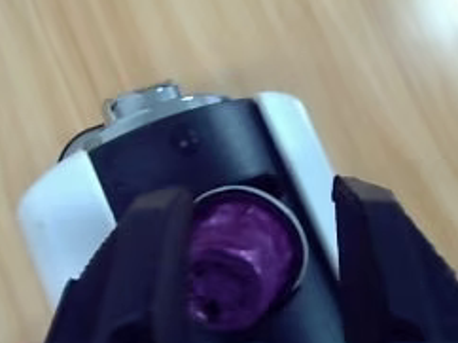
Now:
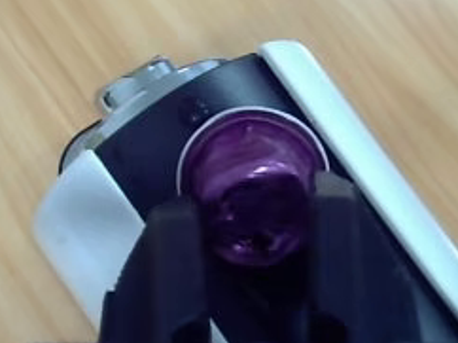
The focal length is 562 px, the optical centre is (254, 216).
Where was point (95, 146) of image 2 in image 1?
[91, 148]
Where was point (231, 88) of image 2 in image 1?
[224, 121]
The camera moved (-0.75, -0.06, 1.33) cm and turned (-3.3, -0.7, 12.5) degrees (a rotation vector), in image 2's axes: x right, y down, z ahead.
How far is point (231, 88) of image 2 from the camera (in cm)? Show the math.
In image 1: (224, 121)
Lens distortion: small
With the camera's turn undone = (224, 121) rotated by (3.3, 0.7, -12.5) degrees = (207, 96)
Parallax in x = 207 − 231 = -24 px
Pixels from centre = 207 − 254 = -47 px
Depth = (focal length × move right − pixels from centre × move ahead) / parallax = (562 × (-0.75) − (-47) × 1.33) / (-24) = (-421.5 − (-62.51)) / (-24) = -358.99 / (-24) = 15.0 cm
